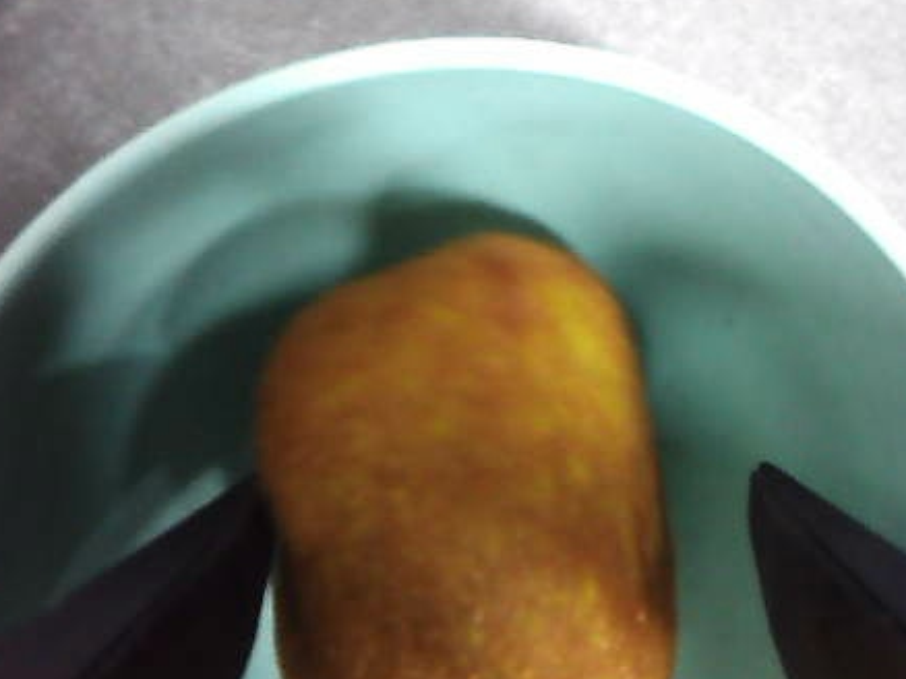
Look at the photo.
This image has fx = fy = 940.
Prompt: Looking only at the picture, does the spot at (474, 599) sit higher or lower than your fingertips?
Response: lower

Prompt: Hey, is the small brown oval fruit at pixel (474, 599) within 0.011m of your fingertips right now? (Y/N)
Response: N

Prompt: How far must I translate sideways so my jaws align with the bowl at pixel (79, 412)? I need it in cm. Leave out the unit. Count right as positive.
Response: -5.6

